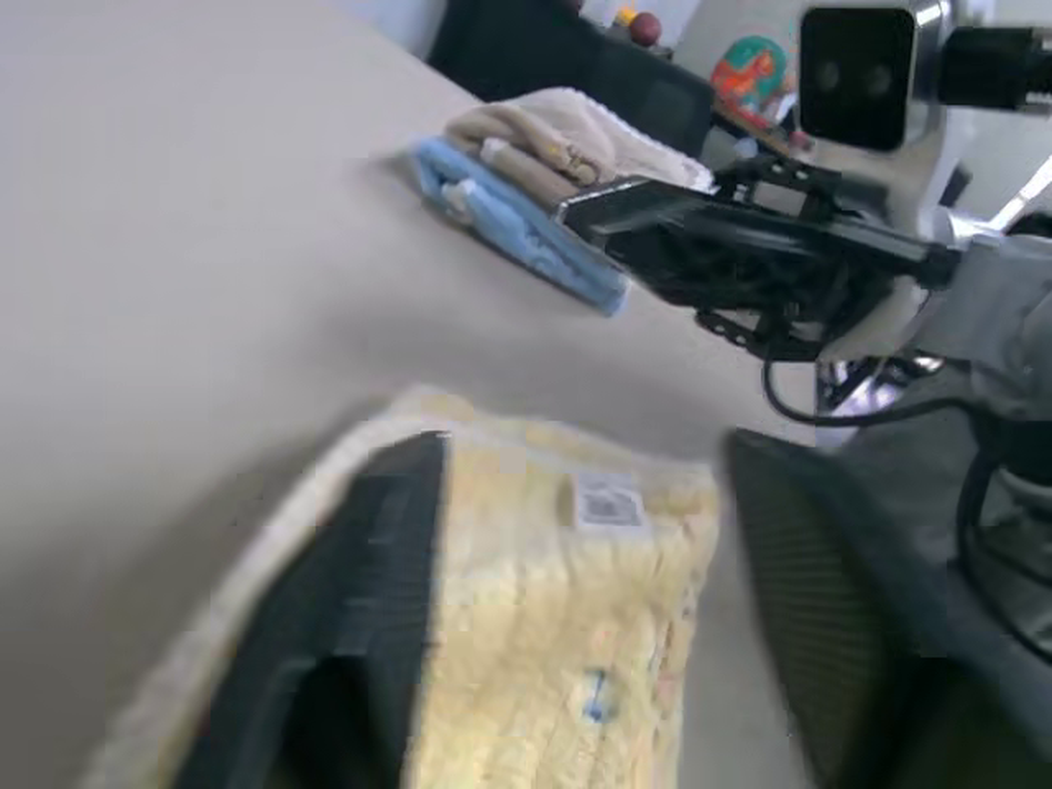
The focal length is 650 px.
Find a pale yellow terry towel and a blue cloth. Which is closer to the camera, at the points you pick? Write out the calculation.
Pale yellow terry towel: at (553, 607), depth ≈ 17.4 cm
Blue cloth: at (505, 217), depth ≈ 40.9 cm
Compare the depths: 17.4 < 40.9
Closer: pale yellow terry towel
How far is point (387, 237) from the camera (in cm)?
36.3
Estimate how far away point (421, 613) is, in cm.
7.5
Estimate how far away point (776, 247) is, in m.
0.20
